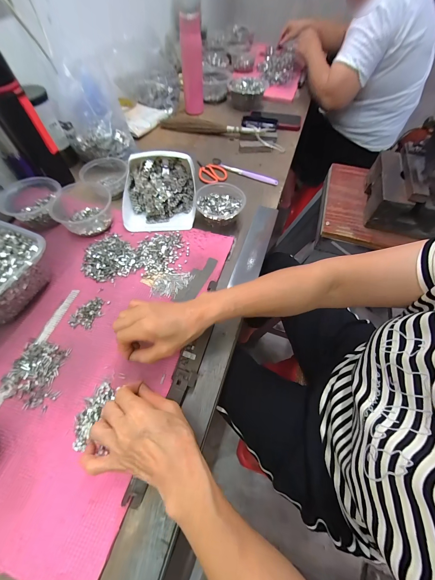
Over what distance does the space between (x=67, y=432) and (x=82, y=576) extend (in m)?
0.137

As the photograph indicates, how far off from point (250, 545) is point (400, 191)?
636mm

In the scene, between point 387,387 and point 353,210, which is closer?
point 387,387

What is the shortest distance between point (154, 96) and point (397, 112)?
2.793ft

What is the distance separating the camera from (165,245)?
0.450m

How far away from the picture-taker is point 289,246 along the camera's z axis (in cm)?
96.6

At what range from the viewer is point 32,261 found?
0.355 metres

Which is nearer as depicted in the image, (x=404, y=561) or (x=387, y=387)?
(x=404, y=561)

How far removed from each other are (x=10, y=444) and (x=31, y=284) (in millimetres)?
222

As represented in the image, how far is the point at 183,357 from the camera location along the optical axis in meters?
0.336

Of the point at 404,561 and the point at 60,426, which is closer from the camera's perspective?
the point at 404,561

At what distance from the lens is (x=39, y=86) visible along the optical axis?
480 millimetres

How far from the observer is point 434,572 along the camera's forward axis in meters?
0.156

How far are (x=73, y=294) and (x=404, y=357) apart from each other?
475 mm

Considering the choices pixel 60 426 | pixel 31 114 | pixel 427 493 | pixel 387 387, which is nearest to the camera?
pixel 427 493

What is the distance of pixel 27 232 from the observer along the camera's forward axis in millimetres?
374

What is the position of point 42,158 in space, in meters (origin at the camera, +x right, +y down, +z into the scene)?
(-0.381, -0.286, 0.503)

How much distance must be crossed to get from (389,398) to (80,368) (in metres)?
0.396

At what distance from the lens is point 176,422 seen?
249mm

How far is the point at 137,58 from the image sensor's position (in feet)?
2.387

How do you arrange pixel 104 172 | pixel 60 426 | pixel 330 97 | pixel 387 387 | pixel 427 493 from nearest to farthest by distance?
1. pixel 427 493
2. pixel 387 387
3. pixel 60 426
4. pixel 104 172
5. pixel 330 97

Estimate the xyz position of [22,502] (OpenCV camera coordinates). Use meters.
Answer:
(-0.222, 0.241, 0.262)

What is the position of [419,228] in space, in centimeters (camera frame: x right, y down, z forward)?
(44.9, -13.5, 51.1)
